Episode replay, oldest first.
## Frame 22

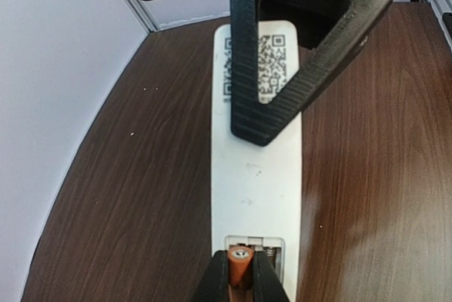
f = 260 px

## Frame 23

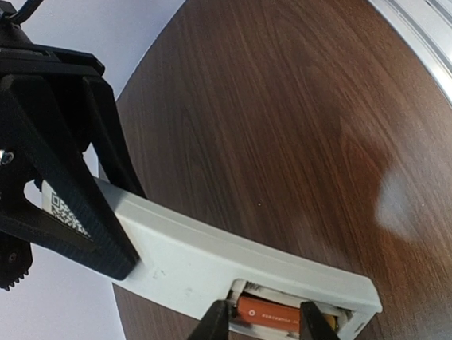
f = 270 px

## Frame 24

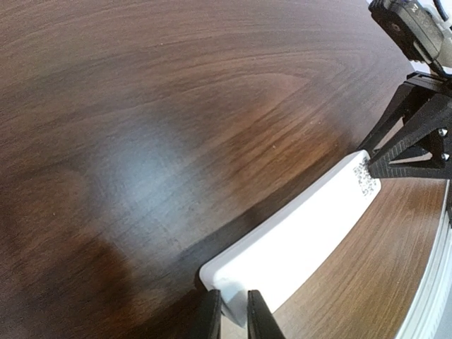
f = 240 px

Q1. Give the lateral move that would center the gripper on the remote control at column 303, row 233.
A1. 35 mm right

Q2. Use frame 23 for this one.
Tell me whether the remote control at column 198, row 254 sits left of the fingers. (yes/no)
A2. yes

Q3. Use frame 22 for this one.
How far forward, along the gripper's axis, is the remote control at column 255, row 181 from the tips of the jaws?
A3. 16 mm

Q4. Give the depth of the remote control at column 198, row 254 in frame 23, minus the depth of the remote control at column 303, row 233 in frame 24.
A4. -31 mm

